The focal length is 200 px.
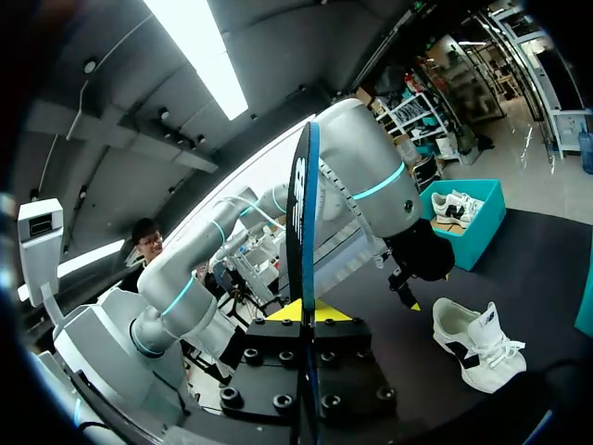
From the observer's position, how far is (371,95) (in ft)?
11.964

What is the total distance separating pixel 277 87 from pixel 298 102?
920 mm

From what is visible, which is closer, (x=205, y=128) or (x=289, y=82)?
(x=205, y=128)

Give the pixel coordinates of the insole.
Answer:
(303, 233)

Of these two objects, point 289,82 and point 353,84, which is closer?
point 289,82

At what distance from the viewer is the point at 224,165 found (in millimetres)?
4359

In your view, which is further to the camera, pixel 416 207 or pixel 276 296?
pixel 276 296

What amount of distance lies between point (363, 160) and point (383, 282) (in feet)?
1.977

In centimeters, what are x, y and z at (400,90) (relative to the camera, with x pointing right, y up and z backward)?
(163.0, 246.4, -255.1)

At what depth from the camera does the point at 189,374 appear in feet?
8.019

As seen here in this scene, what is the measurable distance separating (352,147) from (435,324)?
40.6 centimetres

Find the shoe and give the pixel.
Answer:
(473, 344)

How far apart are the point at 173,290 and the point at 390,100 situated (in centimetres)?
419.6

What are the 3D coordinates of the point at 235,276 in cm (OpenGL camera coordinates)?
(-99.1, -65.0, -243.7)

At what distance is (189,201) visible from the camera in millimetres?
4363

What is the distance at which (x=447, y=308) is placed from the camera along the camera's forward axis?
33.0cm

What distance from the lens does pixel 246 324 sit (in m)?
1.697

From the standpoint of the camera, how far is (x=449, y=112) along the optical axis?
2.074 meters

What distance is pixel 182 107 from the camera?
79.96 inches
